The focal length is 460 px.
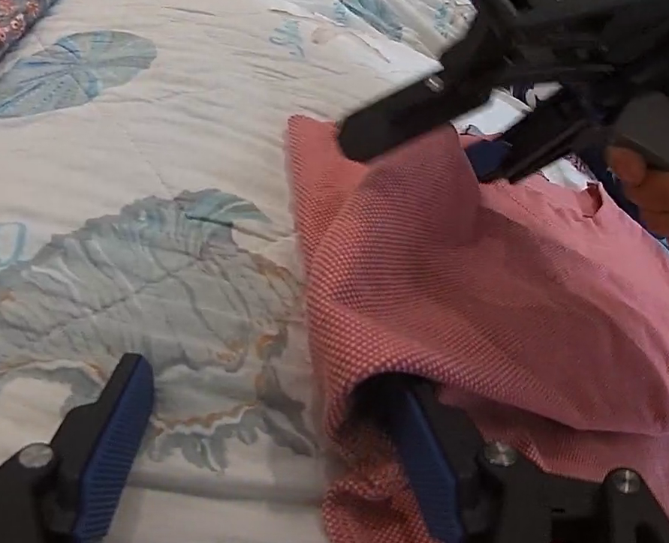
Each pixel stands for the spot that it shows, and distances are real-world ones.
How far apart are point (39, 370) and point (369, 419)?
0.287 feet

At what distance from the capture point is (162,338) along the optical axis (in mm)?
121

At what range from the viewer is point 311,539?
0.323 ft

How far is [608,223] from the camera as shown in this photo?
30.7 cm

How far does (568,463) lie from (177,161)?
18.8 cm

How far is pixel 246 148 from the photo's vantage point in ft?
0.634

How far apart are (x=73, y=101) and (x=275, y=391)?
17.5 centimetres

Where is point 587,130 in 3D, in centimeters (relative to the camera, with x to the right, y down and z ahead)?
(10.4, -5.4, 16.1)

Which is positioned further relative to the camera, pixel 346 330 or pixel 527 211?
pixel 527 211

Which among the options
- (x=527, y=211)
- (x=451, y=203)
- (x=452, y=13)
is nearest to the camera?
(x=451, y=203)

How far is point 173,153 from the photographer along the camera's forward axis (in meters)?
0.176

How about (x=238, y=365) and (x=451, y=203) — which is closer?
(x=238, y=365)

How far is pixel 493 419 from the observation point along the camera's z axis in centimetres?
13.6

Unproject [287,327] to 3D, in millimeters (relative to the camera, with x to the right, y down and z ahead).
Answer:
(-14, 17, 139)

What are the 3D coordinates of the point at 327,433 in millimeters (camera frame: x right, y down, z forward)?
(-1, 42, 115)

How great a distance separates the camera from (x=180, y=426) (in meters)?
0.106

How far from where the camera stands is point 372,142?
0.148 meters

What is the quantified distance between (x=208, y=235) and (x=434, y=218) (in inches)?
3.17

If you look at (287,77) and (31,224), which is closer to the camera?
(31,224)

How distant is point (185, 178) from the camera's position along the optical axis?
6.62 inches

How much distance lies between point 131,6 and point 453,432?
353 millimetres

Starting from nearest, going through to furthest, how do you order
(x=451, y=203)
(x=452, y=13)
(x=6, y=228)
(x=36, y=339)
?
(x=36, y=339), (x=6, y=228), (x=451, y=203), (x=452, y=13)

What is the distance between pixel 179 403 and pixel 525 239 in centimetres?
17.3
